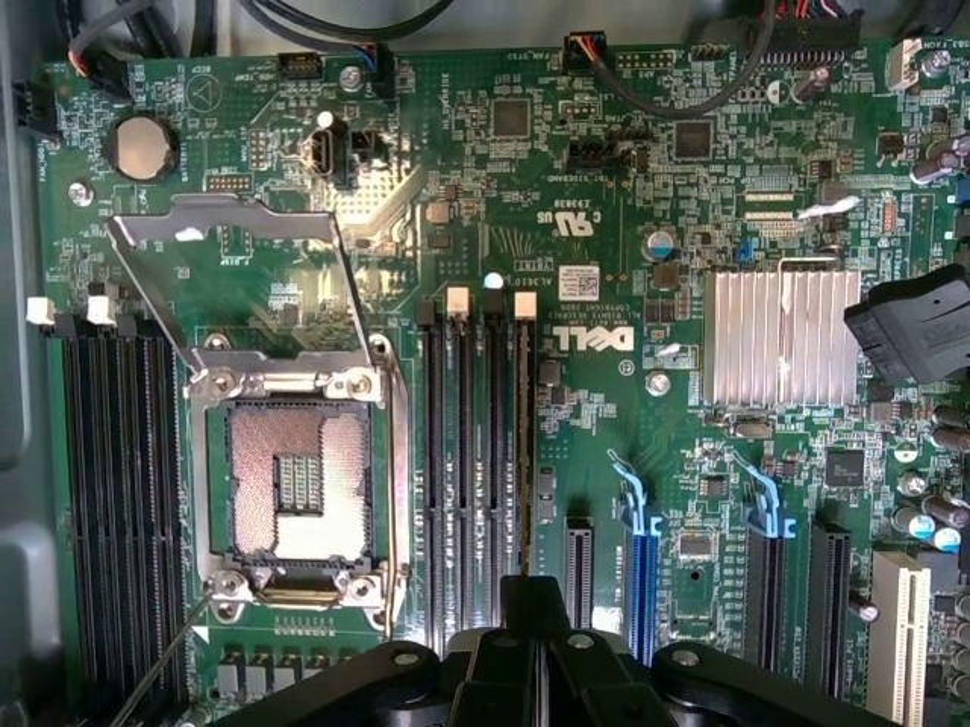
To list the white end clip at pixel [526, 305] ahead of the processor socket at pixel [296, 479] when naming things across the image from one edge to the other, which edge, left or right, do you begin at? Answer: right
In the camera's view, which way would the white end clip at pixel [526, 305] need to slide to line up with the processor socket at pixel [296, 479]: right or left? Answer: left
